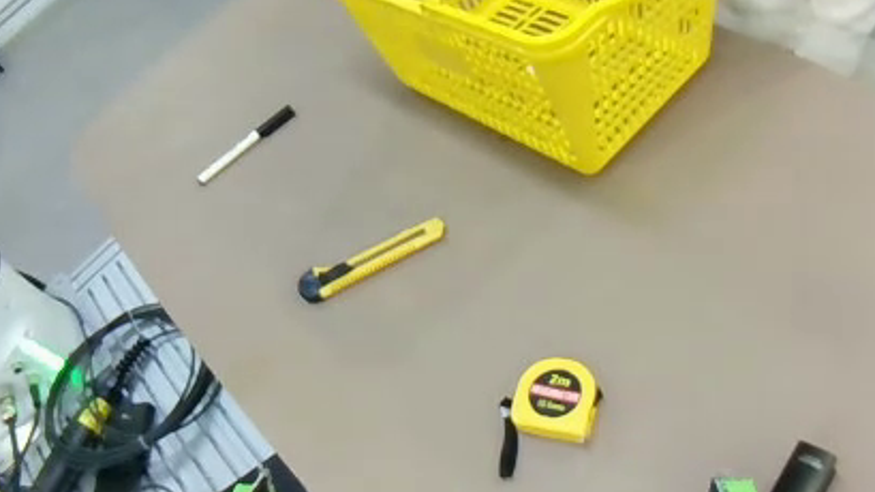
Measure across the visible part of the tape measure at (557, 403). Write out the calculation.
Actual size ≈ 7.4 cm
Edges: (506, 428), (597, 385)
Size in the image = √((597 − 506)² + (428 − 385)²) = 101 px
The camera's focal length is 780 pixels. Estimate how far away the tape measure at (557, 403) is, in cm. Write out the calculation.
Depth = focal length × actual size / size in the image = 780 × 7.4 / 101 = 57.1 cm
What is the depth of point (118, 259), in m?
1.04
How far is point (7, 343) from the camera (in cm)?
85.2
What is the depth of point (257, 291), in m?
0.72
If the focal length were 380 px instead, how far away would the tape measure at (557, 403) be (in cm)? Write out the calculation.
Depth = focal length × actual size / size in the image = 380 × 7.4 / 101 = 27.8 cm
